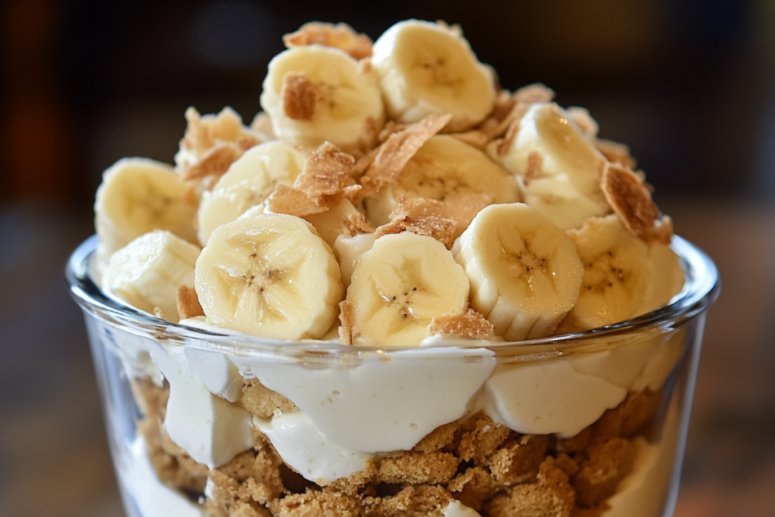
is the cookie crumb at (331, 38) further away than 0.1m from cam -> yes
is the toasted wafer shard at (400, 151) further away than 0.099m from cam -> yes
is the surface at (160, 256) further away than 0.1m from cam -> yes
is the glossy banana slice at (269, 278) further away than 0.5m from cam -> no
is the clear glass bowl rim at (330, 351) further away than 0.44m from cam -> no
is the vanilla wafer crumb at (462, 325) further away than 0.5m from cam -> no
